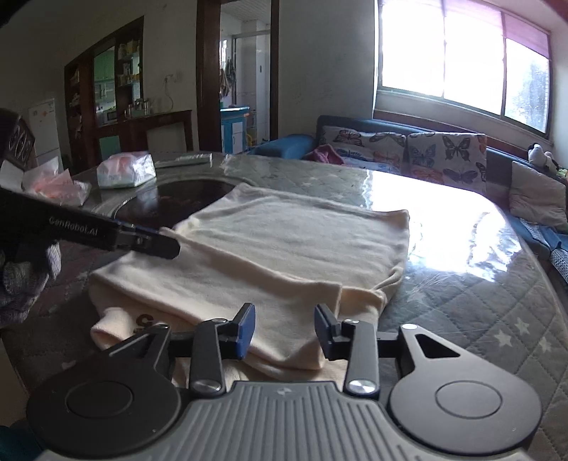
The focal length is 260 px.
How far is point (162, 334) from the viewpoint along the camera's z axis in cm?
8.0

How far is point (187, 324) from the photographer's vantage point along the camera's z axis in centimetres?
17.5

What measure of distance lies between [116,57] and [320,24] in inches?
100.31

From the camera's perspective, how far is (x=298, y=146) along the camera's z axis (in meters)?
1.546

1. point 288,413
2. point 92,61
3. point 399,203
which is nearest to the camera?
point 288,413

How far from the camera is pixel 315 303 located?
19.2cm

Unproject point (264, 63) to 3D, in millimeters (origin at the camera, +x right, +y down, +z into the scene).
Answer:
(-319, -3035, 3651)

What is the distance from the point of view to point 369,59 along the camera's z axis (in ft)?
5.079

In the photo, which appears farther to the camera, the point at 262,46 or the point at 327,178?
the point at 262,46

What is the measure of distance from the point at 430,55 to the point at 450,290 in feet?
9.154

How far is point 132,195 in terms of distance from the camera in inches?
18.00

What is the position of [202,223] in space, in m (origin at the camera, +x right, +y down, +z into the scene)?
(-0.106, -0.029, 0.338)

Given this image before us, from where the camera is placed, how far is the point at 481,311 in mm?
199

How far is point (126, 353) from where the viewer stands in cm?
6.7

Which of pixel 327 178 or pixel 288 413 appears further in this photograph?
pixel 327 178

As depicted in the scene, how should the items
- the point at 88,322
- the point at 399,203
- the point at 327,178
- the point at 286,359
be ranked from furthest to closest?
the point at 327,178, the point at 399,203, the point at 88,322, the point at 286,359

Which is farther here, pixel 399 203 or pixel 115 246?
pixel 399 203

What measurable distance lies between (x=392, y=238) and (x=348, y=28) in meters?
2.036

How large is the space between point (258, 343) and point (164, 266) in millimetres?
133

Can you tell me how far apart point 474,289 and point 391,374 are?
16.0 centimetres

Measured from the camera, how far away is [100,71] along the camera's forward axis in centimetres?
278.7

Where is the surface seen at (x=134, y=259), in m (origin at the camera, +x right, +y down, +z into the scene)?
(-0.152, 0.015, 0.239)

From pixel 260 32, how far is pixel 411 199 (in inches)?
167.70
